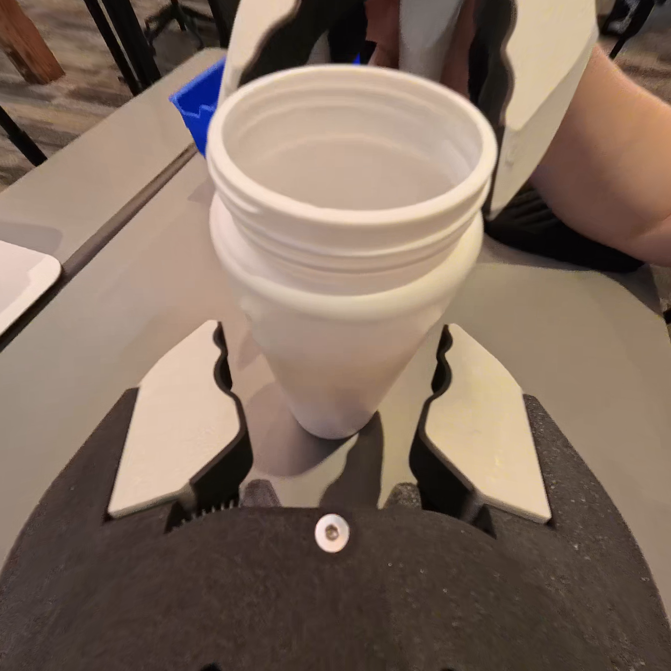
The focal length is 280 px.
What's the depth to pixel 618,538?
Roughly 5.3 centimetres

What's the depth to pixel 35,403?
Roughly 22.7 centimetres

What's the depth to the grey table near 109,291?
Roughly 28.1 centimetres

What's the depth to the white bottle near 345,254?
Roughly 5.4 centimetres

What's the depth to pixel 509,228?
Roughly 31.4 centimetres

